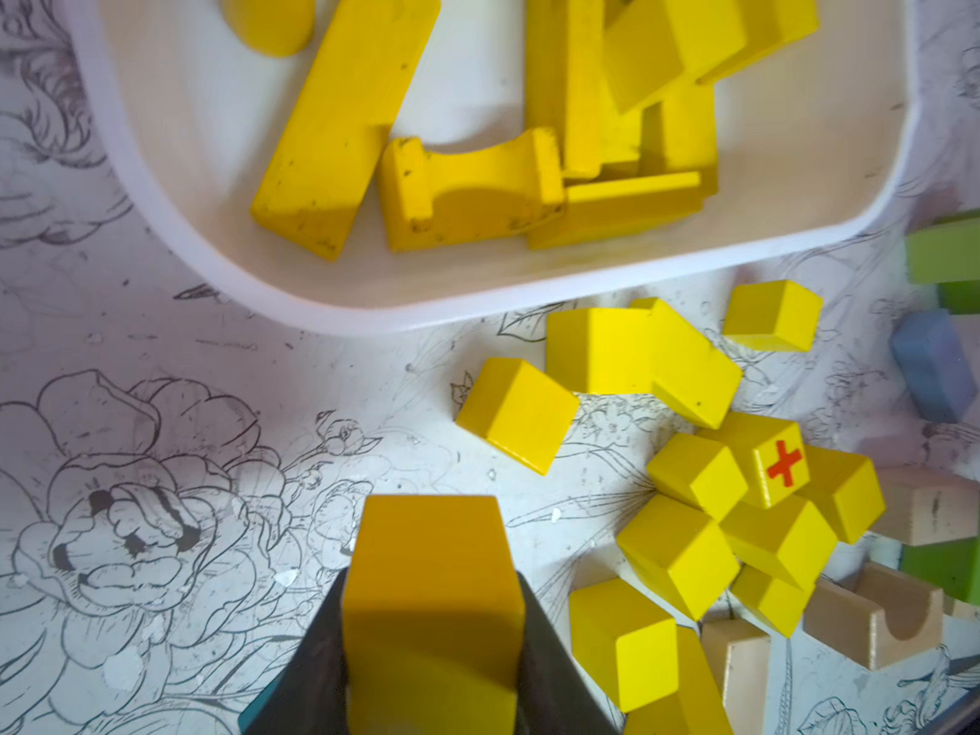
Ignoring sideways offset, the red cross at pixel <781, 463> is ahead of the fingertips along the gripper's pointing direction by 0.079m.
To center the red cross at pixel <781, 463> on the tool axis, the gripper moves 0.153m to the right and 0.031m down.
